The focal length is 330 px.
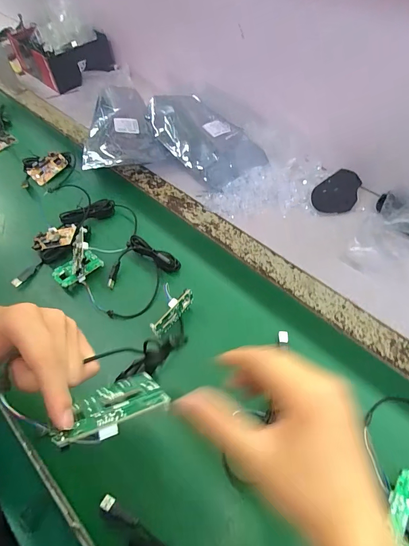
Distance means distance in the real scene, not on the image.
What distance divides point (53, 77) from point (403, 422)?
1.20 meters

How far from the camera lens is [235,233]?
0.60 m

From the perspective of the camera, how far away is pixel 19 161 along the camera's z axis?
0.84m

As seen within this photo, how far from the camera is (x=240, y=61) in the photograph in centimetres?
86.5

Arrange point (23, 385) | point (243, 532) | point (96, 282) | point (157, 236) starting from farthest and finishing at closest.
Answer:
point (157, 236), point (96, 282), point (243, 532), point (23, 385)

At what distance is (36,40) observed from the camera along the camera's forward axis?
101.2 cm

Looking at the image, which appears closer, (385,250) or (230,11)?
(385,250)

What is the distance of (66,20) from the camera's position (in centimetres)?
94.1

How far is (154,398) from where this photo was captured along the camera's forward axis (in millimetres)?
232

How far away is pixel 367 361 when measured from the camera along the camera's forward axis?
1.493 ft

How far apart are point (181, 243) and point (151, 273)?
84 mm

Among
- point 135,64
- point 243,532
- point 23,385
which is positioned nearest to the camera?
point 23,385

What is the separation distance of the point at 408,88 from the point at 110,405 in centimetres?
70.8

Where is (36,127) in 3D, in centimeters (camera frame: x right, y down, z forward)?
(-44.5, -38.6, 87.1)

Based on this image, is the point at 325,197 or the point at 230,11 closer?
the point at 325,197

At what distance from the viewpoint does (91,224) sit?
644 mm

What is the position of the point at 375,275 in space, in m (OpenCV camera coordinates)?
(0.276, 0.005, 0.538)

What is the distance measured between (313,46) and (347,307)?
0.54 metres

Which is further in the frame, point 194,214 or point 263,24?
point 263,24

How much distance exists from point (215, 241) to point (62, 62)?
794 mm

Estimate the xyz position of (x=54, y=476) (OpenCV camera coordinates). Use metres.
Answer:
(-0.186, 0.252, 0.393)

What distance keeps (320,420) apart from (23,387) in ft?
0.67

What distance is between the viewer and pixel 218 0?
0.78 m
